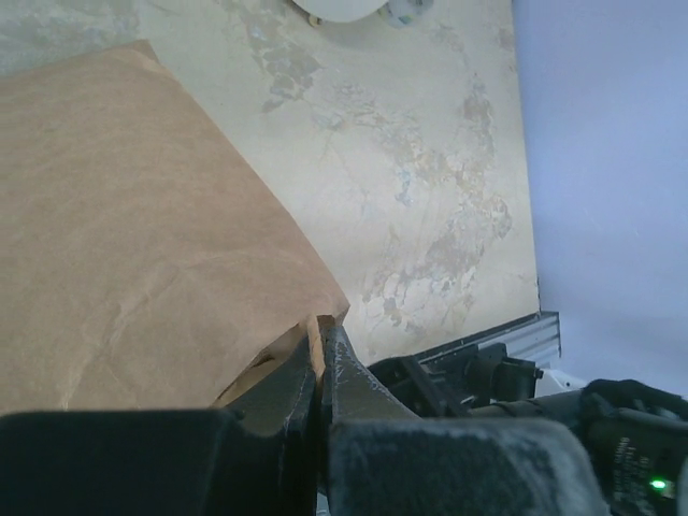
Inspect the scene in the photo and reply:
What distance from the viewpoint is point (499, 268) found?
2.611ft

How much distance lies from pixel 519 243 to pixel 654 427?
2.153ft

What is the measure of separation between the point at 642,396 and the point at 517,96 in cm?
71.4

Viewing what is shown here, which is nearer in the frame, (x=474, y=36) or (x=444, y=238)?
(x=444, y=238)

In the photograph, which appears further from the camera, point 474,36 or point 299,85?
point 474,36

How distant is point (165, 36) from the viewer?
45.7 cm

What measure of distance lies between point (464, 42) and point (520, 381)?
1.938ft

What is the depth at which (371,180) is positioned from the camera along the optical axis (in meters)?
0.62

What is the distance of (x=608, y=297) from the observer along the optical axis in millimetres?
801

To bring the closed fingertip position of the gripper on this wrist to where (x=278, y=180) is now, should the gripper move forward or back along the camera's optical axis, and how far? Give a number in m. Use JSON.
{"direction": "forward", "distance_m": 0.385}

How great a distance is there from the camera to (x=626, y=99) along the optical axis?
2.416 ft

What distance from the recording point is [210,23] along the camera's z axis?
1.593 ft

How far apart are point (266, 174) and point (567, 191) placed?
63.3 cm

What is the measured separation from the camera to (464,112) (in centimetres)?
74.6

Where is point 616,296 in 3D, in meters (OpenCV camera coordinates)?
(0.510, 0.066, 0.790)

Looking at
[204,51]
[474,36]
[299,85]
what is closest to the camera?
[204,51]

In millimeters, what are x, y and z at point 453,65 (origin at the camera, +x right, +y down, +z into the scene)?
(182, -345, 729)

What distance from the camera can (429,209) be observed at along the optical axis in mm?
688

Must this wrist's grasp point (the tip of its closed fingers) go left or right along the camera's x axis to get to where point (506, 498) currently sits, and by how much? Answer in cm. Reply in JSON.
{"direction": "right", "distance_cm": 1.9}

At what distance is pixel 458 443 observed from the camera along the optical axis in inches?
1.23

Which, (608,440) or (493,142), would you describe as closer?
(608,440)

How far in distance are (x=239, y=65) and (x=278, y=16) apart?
0.10 m

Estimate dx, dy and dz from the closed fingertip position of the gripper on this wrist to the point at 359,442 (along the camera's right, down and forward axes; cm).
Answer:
(0.9, -1.1, -11.7)

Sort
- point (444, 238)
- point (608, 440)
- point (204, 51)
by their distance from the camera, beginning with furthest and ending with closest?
point (444, 238) > point (204, 51) > point (608, 440)

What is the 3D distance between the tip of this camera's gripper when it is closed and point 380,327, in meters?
0.48

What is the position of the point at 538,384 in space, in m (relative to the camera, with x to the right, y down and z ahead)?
(0.282, 0.183, 0.620)

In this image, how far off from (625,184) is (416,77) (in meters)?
0.43
